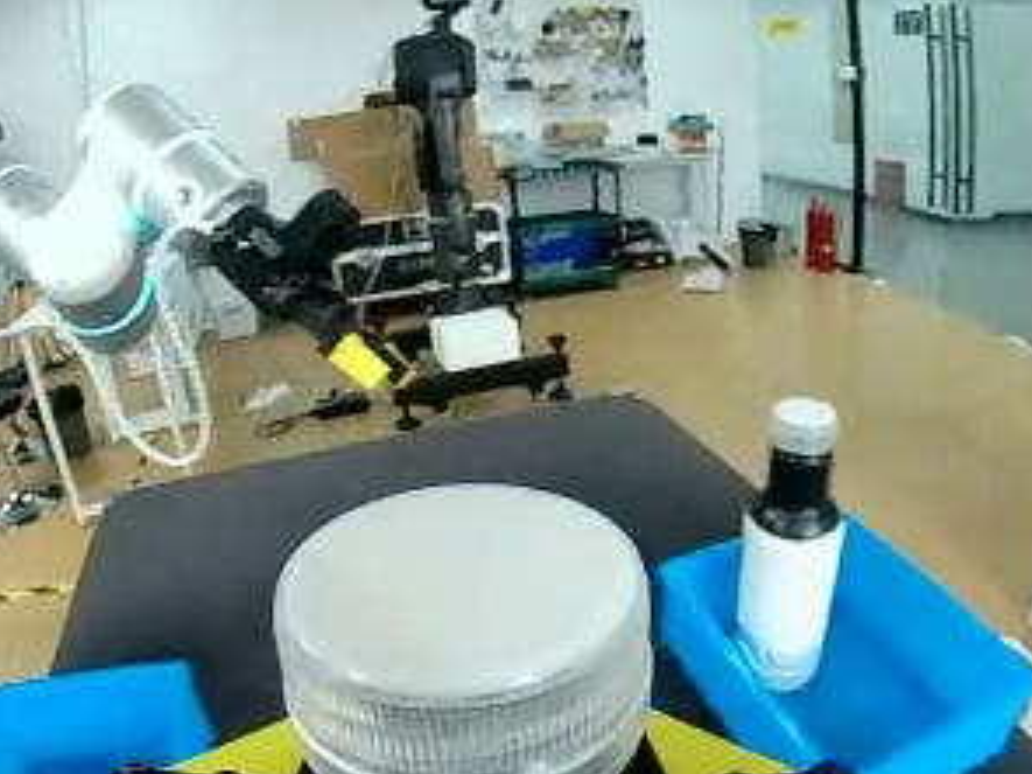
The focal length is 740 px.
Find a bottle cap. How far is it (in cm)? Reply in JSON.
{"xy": [460, 621], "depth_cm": 7.9}
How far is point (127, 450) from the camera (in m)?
2.722
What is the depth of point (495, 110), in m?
4.201
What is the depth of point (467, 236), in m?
2.670
